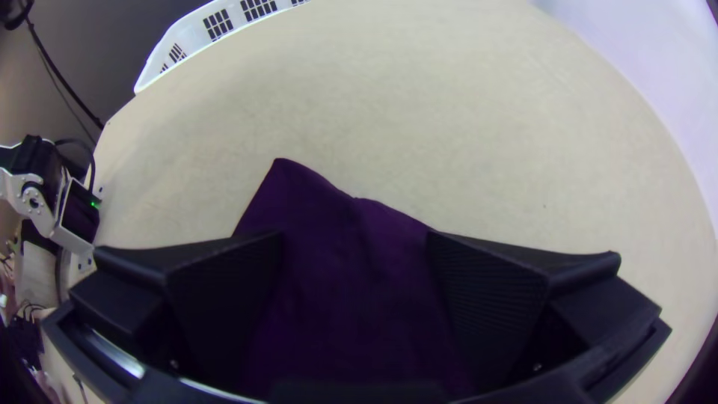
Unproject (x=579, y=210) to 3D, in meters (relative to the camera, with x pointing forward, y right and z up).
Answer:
(0.115, 0.136, -0.024)

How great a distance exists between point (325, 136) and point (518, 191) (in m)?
0.13

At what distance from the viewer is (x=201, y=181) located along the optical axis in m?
0.17

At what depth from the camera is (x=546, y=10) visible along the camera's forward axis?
11.96 inches

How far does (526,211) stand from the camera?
0.405ft

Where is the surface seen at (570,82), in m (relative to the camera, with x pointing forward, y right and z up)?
(0.169, 0.197, 0.084)

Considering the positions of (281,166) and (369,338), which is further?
(281,166)

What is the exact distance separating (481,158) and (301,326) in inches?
5.42

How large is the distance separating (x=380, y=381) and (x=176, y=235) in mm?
168

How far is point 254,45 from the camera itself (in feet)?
0.93

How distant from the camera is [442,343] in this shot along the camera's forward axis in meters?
0.09

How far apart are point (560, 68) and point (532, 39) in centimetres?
5.4

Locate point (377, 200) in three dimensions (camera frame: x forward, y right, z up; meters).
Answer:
(0.144, 0.010, -0.016)

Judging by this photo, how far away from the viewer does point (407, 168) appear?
0.497ft

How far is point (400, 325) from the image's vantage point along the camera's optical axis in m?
0.10

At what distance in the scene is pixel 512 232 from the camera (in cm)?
12.0

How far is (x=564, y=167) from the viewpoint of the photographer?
131mm

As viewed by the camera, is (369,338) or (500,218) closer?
(369,338)

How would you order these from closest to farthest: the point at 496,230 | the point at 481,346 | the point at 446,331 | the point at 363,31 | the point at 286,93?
the point at 481,346 < the point at 446,331 < the point at 496,230 < the point at 286,93 < the point at 363,31

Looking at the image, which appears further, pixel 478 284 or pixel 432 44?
pixel 432 44

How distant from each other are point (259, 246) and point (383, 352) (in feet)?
0.23

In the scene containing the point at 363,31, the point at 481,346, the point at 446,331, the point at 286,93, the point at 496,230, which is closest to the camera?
the point at 481,346

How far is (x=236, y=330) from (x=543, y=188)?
0.17 metres
